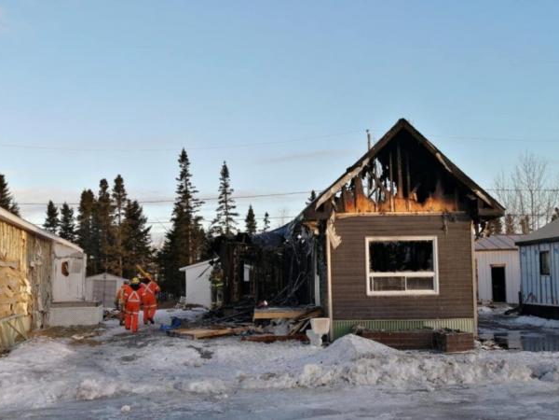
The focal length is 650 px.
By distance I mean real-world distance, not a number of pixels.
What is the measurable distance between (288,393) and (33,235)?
13790 mm

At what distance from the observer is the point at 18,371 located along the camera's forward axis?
12019 mm

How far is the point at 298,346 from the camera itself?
15532 mm

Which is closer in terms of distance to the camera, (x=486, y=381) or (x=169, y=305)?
(x=486, y=381)

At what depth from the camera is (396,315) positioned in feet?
53.9

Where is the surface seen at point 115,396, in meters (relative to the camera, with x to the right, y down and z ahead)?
(-2.52, 2.87, 10.05)

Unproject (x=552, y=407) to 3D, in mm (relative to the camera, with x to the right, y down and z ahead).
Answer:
(3769, 2726, 8840)

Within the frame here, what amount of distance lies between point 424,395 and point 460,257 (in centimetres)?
734

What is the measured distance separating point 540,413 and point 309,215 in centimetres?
864

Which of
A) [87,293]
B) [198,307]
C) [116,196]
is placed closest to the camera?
[87,293]

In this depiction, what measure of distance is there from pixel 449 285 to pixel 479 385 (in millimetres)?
6182

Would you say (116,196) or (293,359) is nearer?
(293,359)

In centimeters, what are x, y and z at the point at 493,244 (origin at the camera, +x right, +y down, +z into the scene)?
(1216, 194, 3644)

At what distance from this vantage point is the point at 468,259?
16.5 m

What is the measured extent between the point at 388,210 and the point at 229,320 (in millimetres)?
7125

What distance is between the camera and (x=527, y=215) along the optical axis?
170 feet

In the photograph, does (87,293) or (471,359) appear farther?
(87,293)

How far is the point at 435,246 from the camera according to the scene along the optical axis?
16609 millimetres

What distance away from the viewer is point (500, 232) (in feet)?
208

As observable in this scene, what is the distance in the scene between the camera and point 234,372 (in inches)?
469

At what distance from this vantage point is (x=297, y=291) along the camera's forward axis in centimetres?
2221

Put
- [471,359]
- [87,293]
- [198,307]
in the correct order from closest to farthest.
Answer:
[471,359]
[87,293]
[198,307]

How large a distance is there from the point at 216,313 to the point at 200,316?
3.02 m
